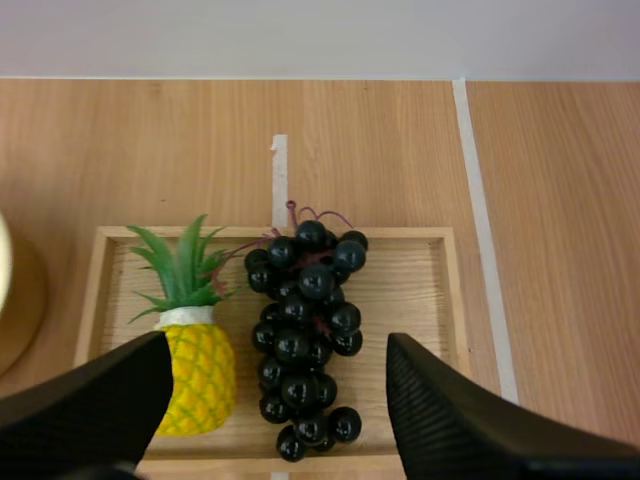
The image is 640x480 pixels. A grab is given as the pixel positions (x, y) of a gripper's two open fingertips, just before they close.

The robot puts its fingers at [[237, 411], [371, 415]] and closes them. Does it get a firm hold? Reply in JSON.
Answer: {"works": false, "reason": "off_balance"}

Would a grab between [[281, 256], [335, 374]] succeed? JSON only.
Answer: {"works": false, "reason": "slips"}

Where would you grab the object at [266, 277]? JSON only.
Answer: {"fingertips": [[242, 311], [372, 314]]}

